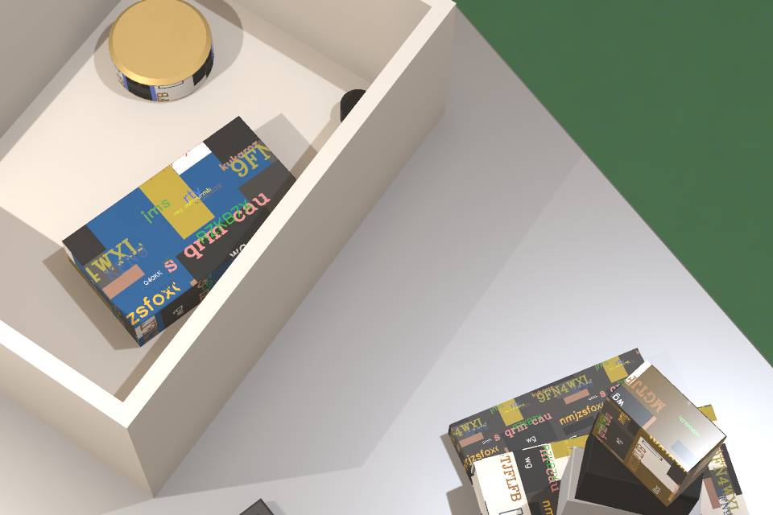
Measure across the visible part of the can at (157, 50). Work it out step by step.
Real size: about 8.5 cm
Edges: (109, 50), (212, 50)
Size in pixels = 212 - 109 = 103 px
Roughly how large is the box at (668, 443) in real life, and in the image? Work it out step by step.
Real size: about 7.6 cm
Edges: (614, 390), (699, 474)
Size in pixels = sqrt((699 - 614)^2 + (474 - 390)^2) = 120 px
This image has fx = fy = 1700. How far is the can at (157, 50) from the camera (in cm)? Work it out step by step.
Distance from the camera = focal length * real size / size in pixels = 1700 * 8.5 / 103 = 140.3 cm
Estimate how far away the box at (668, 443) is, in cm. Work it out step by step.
Distance from the camera = focal length * real size / size in pixels = 1700 * 7.6 / 120 = 107.7 cm
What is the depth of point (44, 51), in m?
1.383
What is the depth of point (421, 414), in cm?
131.3
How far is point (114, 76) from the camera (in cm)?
142.5
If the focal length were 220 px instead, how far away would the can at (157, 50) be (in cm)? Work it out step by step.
Distance from the camera = focal length * real size / size in pixels = 220 * 8.5 / 103 = 18.2 cm
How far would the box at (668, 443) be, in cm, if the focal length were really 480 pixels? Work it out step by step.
Distance from the camera = focal length * real size / size in pixels = 480 * 7.6 / 120 = 30.4 cm
